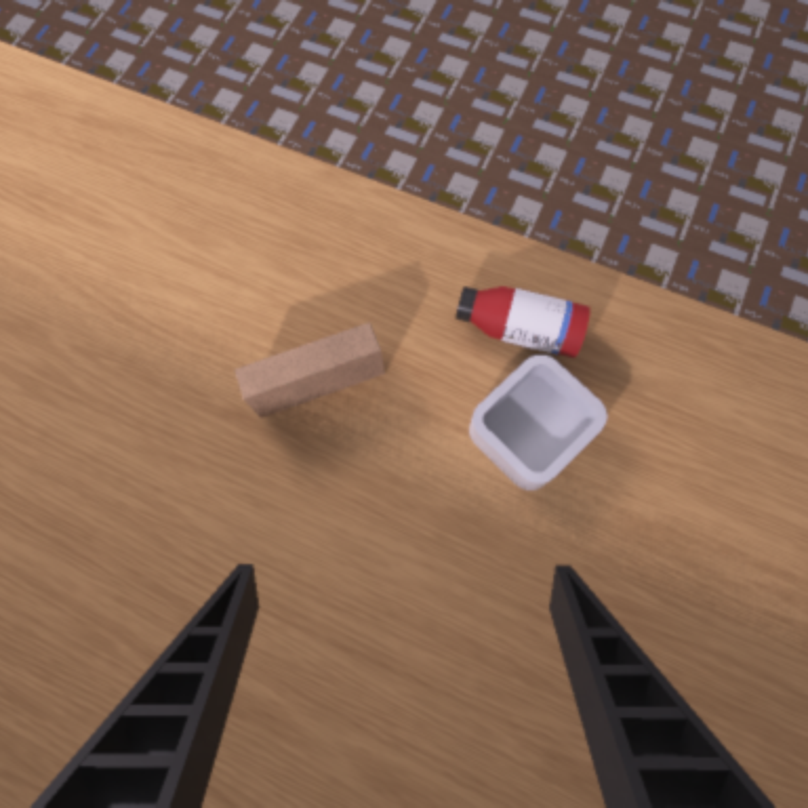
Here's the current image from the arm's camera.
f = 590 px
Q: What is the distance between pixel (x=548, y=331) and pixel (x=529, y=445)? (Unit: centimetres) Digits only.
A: 9.5
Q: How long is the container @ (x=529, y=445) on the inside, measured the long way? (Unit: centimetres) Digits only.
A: 7.4
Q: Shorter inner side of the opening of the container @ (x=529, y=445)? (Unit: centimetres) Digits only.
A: 6.5
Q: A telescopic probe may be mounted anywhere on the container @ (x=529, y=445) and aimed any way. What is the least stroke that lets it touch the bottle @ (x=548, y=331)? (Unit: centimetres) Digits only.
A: 1.1
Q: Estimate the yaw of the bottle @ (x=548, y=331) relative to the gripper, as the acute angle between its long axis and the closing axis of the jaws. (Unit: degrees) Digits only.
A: 16
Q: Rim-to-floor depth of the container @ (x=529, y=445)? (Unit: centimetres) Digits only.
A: 2.6
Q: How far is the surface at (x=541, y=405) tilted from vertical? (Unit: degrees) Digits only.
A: 90
